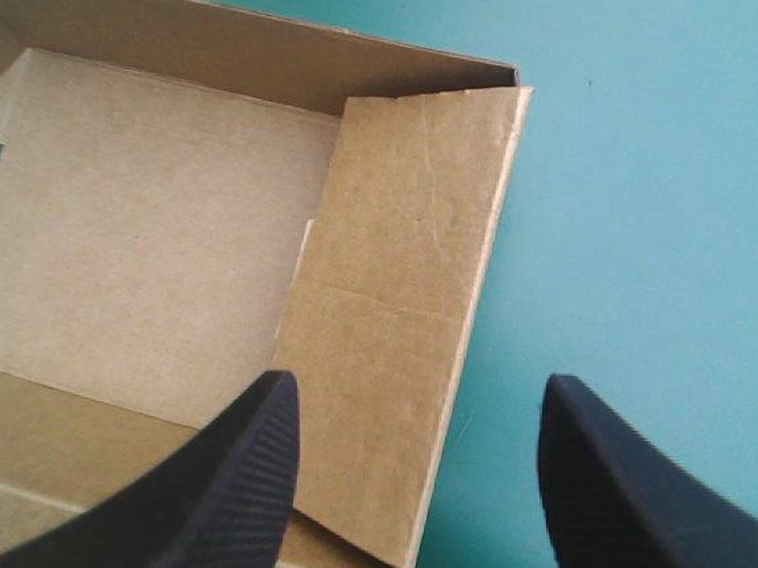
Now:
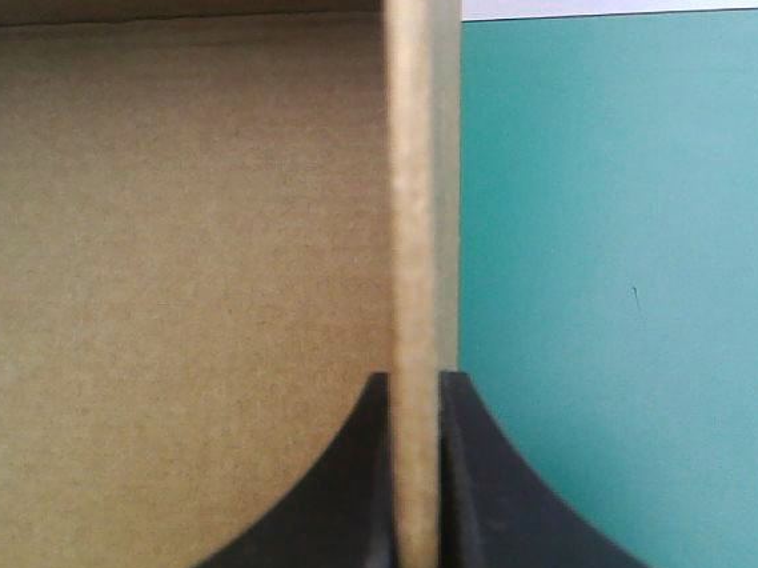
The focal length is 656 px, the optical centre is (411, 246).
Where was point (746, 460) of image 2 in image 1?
[674, 264]
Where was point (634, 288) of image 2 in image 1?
[588, 83]
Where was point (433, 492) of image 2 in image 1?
moved
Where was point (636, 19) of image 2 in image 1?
out of view
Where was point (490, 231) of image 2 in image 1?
[433, 0]
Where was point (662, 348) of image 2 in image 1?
[609, 151]
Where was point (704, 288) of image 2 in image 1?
[658, 89]
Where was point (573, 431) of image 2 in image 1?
[511, 231]
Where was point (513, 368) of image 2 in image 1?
hidden
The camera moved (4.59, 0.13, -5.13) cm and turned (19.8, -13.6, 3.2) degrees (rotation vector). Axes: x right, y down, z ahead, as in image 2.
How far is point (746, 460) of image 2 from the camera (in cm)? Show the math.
In image 1: (674, 264)
Lens distortion: small
Without the rotation = (674, 264) rotated by (-19.8, 13.6, -3.2) degrees = (917, 501)
Parallax in x = 917 - 746 = 171 px
Pixels from centre = 917 - 411 = 506 px
Depth = (focal length * move right - pixels from centre * move ahead) / parallax = (656 * 4.59 - 506 * (-5.13)) / 171 = (3011.04 - (-2595.78)) / 171 = 5606.82 / 171 = 32.8 cm
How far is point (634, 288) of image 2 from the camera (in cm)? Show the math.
In image 1: (588, 83)
Lens distortion: small
Without the rotation = (588, 83) rotated by (-19.8, 13.6, -3.2) degrees = (759, 295)
Parallax in x = 759 - 634 = 125 px
Pixels from centre = 759 - 411 = 348 px
Depth = (focal length * move right - pixels from centre * move ahead) / parallax = (656 * 4.59 - 348 * (-5.13)) / 125 = (3011.04 - (-1785.24)) / 125 = 4796.28 / 125 = 38.4 cm
